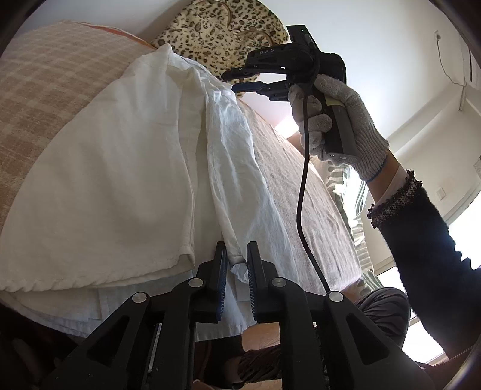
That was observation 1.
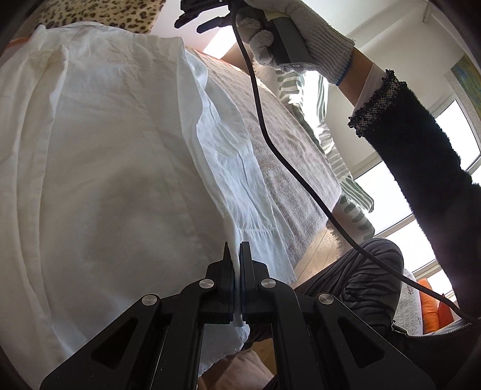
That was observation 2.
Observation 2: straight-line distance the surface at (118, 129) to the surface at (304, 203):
35.4 cm
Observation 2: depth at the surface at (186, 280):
13.9 cm
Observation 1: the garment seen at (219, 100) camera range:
28.1 cm
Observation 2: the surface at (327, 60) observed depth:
17.8 cm
